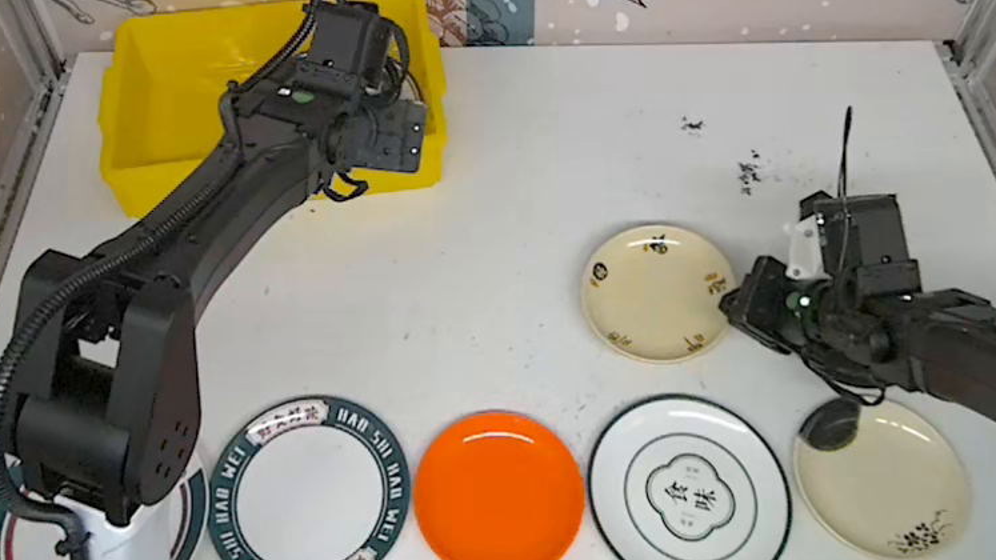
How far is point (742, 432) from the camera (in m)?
0.90
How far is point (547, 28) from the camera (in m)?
1.26
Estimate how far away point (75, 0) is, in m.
1.24
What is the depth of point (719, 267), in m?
0.97
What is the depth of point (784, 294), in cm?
84.3
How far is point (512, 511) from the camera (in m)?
0.86
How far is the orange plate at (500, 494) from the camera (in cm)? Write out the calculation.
Physical size ≈ 14.9 cm
Edge pixels: (441, 554), (559, 435)
Size in pixels = √((559 - 441)² + (554 - 435)²) = 168 px
Focal length ≈ 970 px
Depth = focal length · physical size / size in pixels = 970 · 14.9 / 168 = 86.0 cm
